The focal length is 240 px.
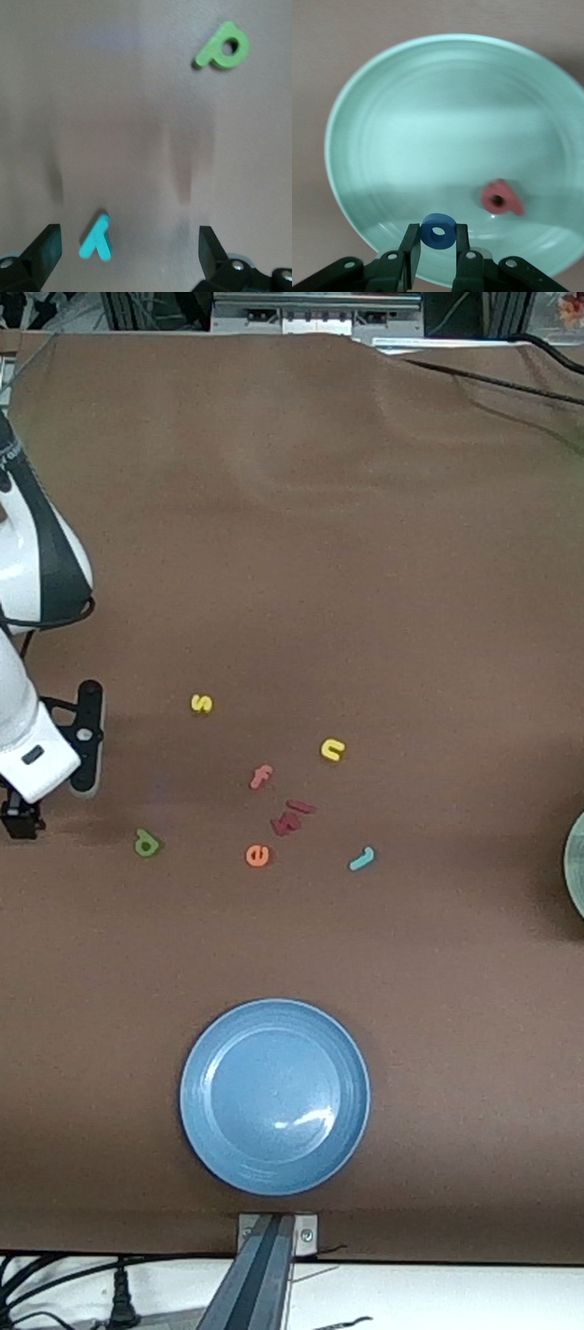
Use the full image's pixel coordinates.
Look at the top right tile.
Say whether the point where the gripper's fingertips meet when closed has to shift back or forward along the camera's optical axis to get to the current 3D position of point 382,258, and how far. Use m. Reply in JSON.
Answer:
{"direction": "back", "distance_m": 0.046}

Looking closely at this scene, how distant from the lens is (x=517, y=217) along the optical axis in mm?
180

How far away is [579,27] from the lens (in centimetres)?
13.1

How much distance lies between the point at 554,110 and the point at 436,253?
0.153m

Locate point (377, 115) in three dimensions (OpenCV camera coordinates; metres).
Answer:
(-0.043, -0.022, 0.172)

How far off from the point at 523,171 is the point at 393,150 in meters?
0.098

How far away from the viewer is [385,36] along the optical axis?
0.161m

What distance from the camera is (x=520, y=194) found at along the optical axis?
174 millimetres

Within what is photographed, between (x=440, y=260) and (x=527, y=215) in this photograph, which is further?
(x=440, y=260)

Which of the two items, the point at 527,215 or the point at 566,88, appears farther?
the point at 527,215

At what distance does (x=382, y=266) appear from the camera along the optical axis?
0.110 metres

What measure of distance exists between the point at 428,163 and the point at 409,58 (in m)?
0.078

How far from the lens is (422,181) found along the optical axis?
190mm

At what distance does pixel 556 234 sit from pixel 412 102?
143 millimetres

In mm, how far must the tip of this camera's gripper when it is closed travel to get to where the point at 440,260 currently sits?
56

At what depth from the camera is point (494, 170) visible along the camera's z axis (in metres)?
0.171

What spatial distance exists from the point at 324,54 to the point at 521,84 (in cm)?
14.2

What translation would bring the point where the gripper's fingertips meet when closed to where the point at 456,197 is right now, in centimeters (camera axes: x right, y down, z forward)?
(1.5, -2.3, 2.3)

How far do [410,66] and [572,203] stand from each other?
0.143 meters

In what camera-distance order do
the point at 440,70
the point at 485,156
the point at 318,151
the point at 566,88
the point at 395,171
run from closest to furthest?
the point at 566,88 < the point at 440,70 < the point at 485,156 < the point at 395,171 < the point at 318,151

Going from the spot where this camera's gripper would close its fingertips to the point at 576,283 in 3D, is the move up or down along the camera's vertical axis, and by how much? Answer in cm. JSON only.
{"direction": "down", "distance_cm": 5.8}

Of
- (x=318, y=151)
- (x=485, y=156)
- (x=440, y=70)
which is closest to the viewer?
(x=440, y=70)

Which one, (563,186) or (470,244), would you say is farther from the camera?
(470,244)

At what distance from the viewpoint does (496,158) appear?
0.167m

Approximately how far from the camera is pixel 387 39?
6.37 inches

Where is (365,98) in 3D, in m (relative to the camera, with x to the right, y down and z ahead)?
(-0.048, -0.032, 0.161)

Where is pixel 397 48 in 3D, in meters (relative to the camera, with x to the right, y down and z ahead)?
(-0.023, -0.054, 0.133)
